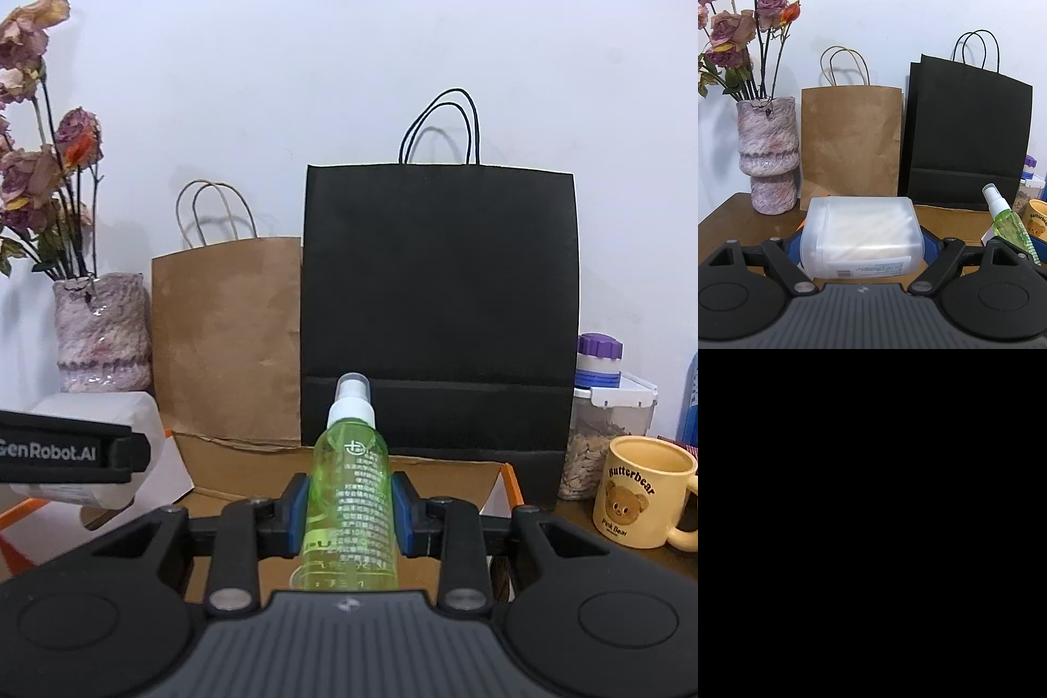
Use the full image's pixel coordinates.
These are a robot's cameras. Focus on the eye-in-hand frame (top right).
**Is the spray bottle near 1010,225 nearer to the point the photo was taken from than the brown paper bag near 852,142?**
yep

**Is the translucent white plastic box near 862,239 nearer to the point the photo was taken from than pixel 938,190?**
yep

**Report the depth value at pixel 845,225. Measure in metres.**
0.13 metres

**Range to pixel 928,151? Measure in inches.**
13 inches

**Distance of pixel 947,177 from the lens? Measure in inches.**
14 inches

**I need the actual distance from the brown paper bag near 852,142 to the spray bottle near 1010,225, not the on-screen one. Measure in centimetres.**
30 centimetres

